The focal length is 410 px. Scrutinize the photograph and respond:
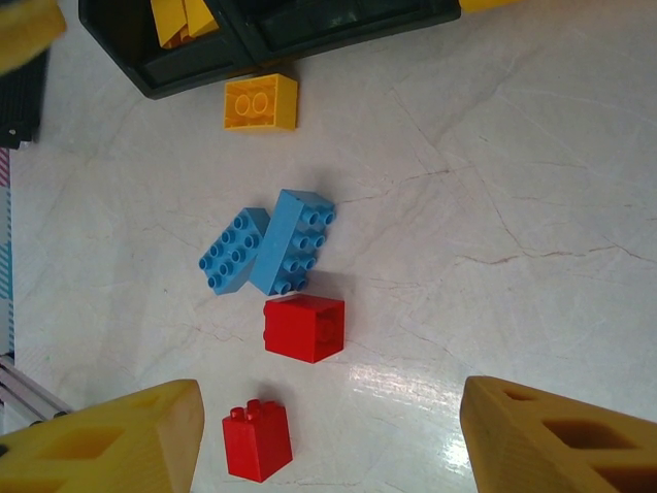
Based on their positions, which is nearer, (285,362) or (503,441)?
(503,441)

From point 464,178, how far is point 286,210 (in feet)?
0.327

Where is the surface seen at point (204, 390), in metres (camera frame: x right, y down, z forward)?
(-0.104, 0.121, 0.338)

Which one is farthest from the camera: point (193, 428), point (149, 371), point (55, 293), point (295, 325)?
point (55, 293)

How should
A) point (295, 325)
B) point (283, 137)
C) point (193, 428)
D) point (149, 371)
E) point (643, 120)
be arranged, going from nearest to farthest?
point (193, 428), point (643, 120), point (295, 325), point (283, 137), point (149, 371)

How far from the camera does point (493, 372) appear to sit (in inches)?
8.05

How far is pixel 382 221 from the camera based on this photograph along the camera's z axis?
236 mm

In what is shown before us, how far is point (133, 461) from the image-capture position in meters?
0.062

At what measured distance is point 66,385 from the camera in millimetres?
495

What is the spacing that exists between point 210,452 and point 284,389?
111 mm

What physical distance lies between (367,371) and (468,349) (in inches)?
2.55

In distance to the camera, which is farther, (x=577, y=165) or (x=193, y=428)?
(x=577, y=165)

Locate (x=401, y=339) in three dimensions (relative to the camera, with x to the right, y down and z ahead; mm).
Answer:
(42, 54, 233)

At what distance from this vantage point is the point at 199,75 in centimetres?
27.1

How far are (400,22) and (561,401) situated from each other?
17.6 centimetres

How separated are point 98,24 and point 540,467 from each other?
340 mm

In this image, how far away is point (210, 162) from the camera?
1.046 feet

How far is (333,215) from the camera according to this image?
0.249 m

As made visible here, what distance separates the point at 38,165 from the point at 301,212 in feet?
1.502

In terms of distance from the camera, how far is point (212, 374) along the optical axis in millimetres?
331

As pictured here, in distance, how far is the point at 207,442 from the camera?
0.340m

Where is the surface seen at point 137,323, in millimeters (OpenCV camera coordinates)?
(-187, 75, 393)

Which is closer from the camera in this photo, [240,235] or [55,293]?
[240,235]
